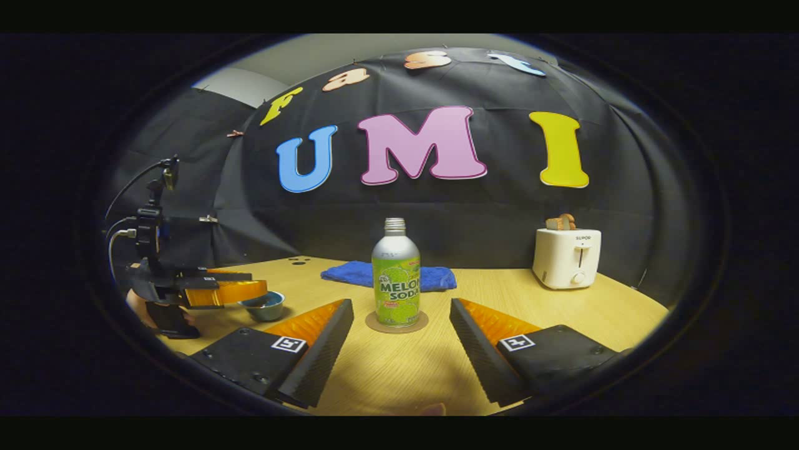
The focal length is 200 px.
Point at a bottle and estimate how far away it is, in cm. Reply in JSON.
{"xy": [395, 254], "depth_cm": 25.9}
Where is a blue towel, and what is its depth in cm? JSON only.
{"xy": [353, 274], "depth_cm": 51.4}
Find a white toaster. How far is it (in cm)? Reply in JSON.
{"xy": [567, 247], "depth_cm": 31.5}
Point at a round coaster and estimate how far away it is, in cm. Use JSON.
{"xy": [395, 330], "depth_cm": 25.9}
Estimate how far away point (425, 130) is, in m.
0.528
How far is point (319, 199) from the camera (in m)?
0.688
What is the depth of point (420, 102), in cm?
52.2
